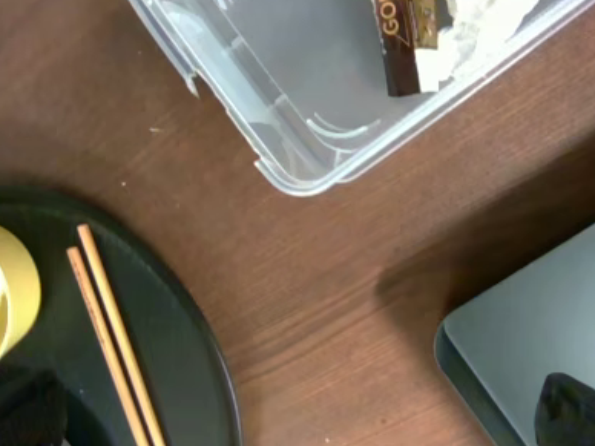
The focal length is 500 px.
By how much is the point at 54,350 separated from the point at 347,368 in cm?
22.3

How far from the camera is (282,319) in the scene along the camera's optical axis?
0.343 metres

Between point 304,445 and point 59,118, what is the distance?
292 millimetres

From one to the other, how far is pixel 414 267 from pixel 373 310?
0.130 feet

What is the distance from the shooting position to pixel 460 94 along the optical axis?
0.300m

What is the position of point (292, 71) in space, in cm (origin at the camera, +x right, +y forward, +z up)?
(-0.3, 31.7, 9.7)

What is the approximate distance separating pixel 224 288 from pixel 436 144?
0.171m

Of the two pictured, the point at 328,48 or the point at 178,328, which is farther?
the point at 178,328

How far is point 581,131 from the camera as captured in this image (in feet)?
0.956

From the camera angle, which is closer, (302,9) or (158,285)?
(302,9)

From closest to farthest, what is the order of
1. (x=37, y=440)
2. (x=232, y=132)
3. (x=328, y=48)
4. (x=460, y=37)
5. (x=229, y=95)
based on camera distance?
(x=37, y=440) < (x=229, y=95) < (x=460, y=37) < (x=328, y=48) < (x=232, y=132)

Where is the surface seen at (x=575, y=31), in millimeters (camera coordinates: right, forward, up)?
(162, 286, 112)

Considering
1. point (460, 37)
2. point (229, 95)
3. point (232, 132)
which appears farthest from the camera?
point (232, 132)

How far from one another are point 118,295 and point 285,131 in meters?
0.171

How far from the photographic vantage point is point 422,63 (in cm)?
26.9

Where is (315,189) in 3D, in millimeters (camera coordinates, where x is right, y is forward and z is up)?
(11, 311, 21)

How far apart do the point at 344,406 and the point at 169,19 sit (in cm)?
26.4

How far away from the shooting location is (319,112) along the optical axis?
1.036ft

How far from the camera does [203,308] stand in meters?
0.353

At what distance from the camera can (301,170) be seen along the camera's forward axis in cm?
31.4

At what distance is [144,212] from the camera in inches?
13.92

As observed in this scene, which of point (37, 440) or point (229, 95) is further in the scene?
point (229, 95)

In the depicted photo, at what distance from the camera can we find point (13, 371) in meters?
0.389
